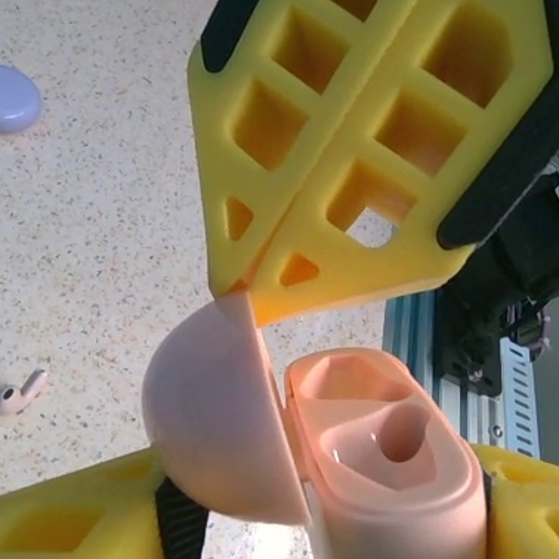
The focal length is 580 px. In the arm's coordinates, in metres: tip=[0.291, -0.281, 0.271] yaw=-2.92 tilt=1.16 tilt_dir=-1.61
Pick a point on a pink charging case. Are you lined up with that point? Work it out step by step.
Pink charging case: pixel (389, 506)
Where the gripper would land if lowered straight down: (325, 472)
Gap right in the picture ≈ -0.008 m, ignoring height (the point only appears right of the landing spot because of the viewpoint)
Gap up in the picture ≈ -0.011 m
Picture right, in the arm's axes = (cos(yaw), sin(yaw)) = (cos(-2.92), sin(-2.92)) = (-0.976, -0.220)
Picture up, in the arm's axes = (-sin(yaw), cos(yaw)) = (0.220, -0.976)
Move = gap right × picture right + gap up × picture up = -0.008 × (-0.976, -0.220) + (-0.011) × (0.220, -0.976) = (0.005, 0.012) m
Goal = tip + move = (0.291, -0.281) + (0.005, 0.012) = (0.296, -0.269) m
Length of the move = √(0.005² + 0.012²) = 0.013 m
Lined up (within 0.02 m)? 0.013 < 0.02, so yes
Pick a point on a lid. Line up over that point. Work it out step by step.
Lid: pixel (215, 417)
Where the gripper would land if lowered straight down: (325, 472)
Gap right in the picture ≈ -0.027 m
Gap up in the picture ≈ -0.001 m
Picture right, in the arm's axes = (cos(yaw), sin(yaw)) = (cos(-2.92), sin(-2.92)) = (-0.976, -0.220)
Picture up, in the arm's axes = (-sin(yaw), cos(yaw)) = (0.220, -0.976)
Move = gap right × picture right + gap up × picture up = -0.027 × (-0.976, -0.220) + (-0.001) × (0.220, -0.976) = (0.026, 0.007) m
Goal = tip + move = (0.291, -0.281) + (0.026, 0.007) = (0.317, -0.274) m
Length of the move = √(0.026² + 0.007²) = 0.027 m
Lined up before moving (within 0.02 m)? 0.027 ≥ 0.02, so no
